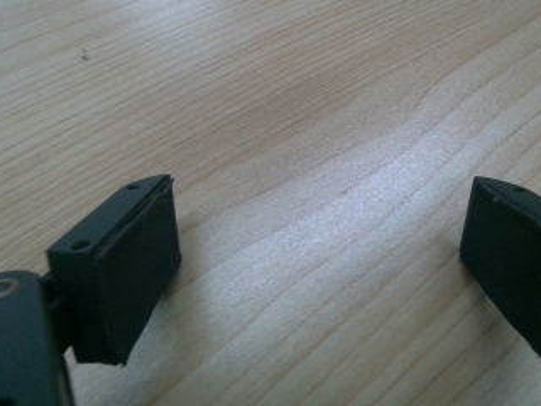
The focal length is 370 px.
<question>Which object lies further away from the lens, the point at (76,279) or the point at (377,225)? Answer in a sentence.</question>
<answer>The point at (377,225), it's more distant.</answer>
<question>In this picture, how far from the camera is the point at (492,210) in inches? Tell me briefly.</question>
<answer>About 3.0 inches.</answer>
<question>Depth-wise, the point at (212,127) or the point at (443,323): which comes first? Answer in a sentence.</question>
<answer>The point at (443,323) sits closer.</answer>
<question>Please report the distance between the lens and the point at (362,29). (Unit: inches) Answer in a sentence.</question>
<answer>I'd estimate 5.4 inches.</answer>
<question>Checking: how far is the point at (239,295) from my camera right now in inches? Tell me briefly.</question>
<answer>Roughly 3.9 inches from the viewpoint.</answer>
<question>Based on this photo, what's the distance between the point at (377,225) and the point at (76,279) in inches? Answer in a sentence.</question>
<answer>The distance is about 3.0 inches.</answer>
